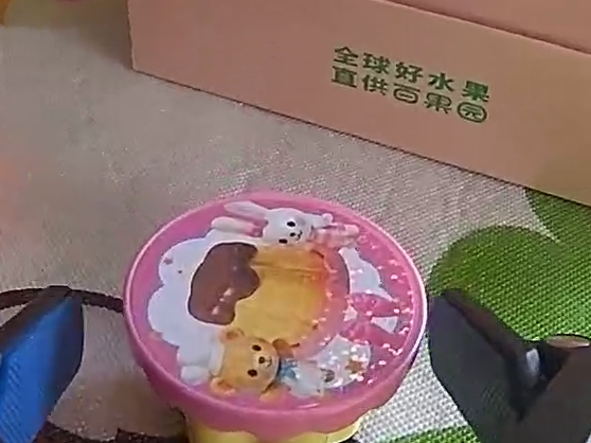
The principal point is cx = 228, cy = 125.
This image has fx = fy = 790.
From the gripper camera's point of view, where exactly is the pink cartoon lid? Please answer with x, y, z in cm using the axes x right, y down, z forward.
0.4, 3.4, 13.1

